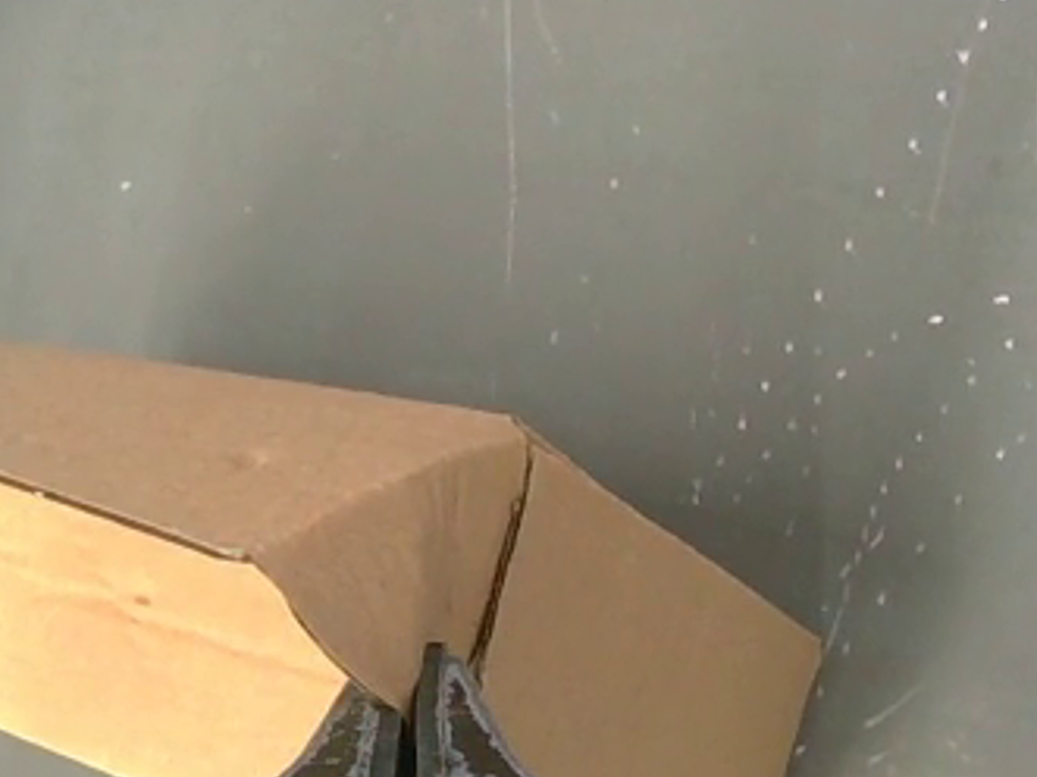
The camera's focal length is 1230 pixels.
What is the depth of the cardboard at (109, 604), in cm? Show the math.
True size ≈ 6.2 cm
Endpoints: (86, 761), (145, 365)
Apparent size = √((145 - 86)² + (761 - 365)²) = 400 px
Depth = focal length · true size / apparent size = 1230 · 6.2 / 400 = 19.1 cm
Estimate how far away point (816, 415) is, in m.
0.324
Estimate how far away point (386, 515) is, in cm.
13.8
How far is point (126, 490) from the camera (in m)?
0.141
